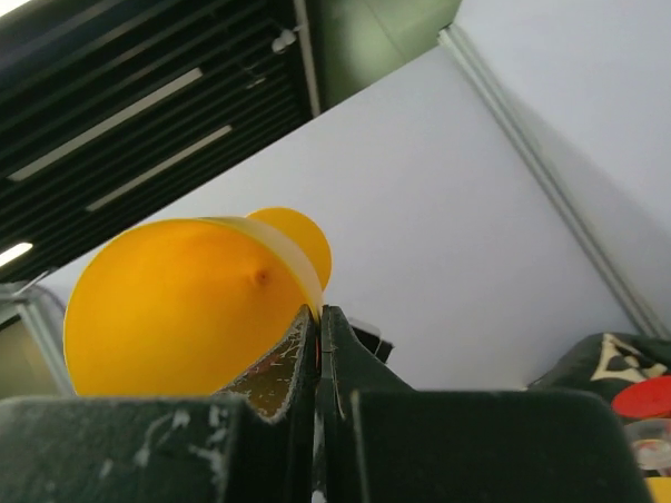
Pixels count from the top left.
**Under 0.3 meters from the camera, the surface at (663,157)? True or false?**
false

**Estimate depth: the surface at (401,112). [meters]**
0.888 meters

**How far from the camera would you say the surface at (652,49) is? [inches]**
21.1 inches

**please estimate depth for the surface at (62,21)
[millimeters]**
1640 millimeters

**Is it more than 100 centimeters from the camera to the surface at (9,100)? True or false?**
true

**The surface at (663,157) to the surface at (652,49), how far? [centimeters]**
15.3 centimeters

